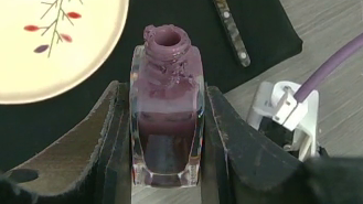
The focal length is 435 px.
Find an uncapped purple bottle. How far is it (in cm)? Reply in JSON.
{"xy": [167, 119], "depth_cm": 11.4}
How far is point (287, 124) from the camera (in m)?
0.282
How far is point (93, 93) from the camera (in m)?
0.393
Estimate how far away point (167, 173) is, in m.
0.127
